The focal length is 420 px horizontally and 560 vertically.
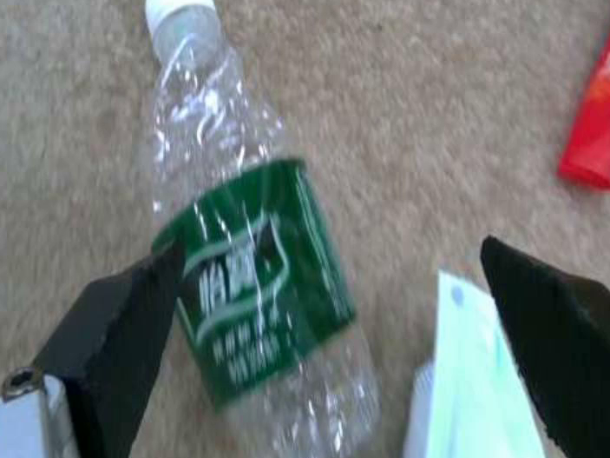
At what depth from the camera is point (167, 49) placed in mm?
194

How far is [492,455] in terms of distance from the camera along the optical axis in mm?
171

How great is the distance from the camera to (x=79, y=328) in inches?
3.45

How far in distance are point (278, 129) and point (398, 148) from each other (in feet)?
0.243

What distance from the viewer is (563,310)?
0.328 feet

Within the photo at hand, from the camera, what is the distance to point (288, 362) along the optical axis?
146 millimetres

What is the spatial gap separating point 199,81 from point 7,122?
0.085 metres

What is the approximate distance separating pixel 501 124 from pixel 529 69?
2.05 inches

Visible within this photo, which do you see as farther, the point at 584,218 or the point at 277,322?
the point at 584,218

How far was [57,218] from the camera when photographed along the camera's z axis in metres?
0.180

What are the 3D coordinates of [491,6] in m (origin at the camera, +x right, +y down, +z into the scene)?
(0.136, -0.122, 0.313)

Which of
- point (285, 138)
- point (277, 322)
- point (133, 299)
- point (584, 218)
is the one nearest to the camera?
point (133, 299)

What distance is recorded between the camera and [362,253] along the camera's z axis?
0.225m

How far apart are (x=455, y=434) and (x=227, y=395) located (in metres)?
0.093

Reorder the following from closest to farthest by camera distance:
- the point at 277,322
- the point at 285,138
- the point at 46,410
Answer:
the point at 46,410, the point at 277,322, the point at 285,138

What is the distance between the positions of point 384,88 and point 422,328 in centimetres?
11.2

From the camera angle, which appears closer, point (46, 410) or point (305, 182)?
point (46, 410)

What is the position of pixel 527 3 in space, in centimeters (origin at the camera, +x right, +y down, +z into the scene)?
(17.0, -12.9, 32.8)

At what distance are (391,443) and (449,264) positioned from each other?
0.085 metres

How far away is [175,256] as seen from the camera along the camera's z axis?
0.124 m

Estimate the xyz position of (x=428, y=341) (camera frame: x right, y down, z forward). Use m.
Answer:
(0.066, 0.046, 0.224)

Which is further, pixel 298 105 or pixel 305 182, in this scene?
pixel 298 105

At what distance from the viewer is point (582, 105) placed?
0.310 m
